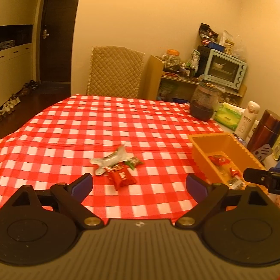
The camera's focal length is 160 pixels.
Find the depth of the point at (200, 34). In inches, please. 48.5 in
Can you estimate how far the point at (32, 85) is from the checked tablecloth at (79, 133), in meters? 2.738 m
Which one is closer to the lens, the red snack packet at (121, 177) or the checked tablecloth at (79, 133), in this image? The red snack packet
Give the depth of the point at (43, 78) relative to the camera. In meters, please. 2.654 m
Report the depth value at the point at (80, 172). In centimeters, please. 36.2 cm
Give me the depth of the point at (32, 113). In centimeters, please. 182.7 cm
